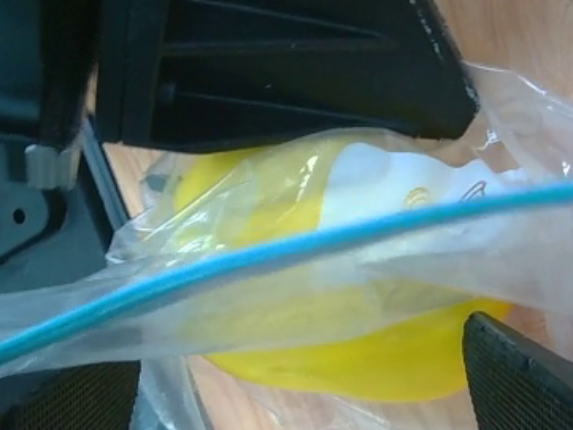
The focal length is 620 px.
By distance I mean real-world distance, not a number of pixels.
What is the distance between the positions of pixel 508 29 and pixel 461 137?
5.5 cm

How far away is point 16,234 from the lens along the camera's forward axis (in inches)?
9.71

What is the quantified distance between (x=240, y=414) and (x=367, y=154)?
121mm

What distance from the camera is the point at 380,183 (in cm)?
13.9

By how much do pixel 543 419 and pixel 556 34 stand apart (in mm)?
121

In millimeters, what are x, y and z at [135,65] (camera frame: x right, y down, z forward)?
(-25, -24, 104)

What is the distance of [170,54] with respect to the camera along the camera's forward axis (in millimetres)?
108

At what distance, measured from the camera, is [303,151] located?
138 millimetres

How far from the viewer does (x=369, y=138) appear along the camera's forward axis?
0.461ft

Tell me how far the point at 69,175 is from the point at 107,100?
0.016m

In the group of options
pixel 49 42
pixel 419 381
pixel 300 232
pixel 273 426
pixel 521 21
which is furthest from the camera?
pixel 273 426

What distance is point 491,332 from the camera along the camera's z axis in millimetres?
133

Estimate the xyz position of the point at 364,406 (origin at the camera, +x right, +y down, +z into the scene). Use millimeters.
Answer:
(26, 64, 200)

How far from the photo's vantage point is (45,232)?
243 millimetres

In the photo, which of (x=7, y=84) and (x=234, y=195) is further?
(x=234, y=195)

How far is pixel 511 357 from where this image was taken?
117 millimetres

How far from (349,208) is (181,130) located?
0.040 meters

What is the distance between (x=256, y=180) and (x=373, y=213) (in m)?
0.027

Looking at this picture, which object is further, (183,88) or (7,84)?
(183,88)

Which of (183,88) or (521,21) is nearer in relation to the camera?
(183,88)

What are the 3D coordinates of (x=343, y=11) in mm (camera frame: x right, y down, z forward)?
(11, -38, 118)

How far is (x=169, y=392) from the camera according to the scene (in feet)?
0.748

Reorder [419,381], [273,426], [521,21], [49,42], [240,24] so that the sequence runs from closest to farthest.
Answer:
[49,42] < [240,24] < [419,381] < [521,21] < [273,426]
